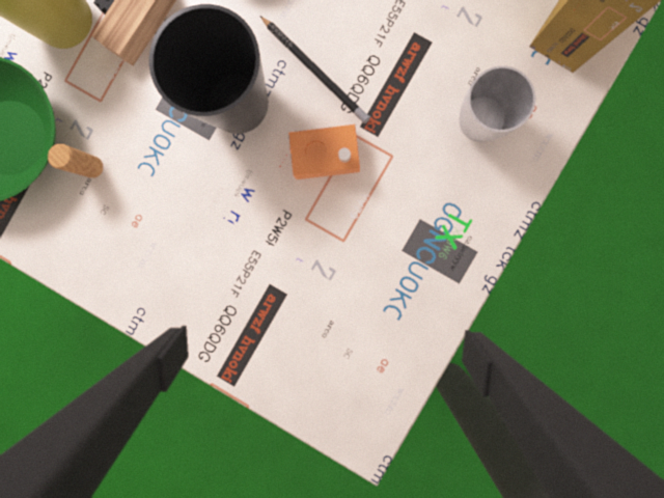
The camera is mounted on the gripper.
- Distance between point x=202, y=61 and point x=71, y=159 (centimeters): 14
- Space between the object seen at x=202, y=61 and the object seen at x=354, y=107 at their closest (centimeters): 4
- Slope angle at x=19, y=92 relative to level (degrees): 38
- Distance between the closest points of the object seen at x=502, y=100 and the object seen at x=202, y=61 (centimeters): 16
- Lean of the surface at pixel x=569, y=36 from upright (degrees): 0
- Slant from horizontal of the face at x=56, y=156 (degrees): 0
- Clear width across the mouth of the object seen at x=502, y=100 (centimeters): 5
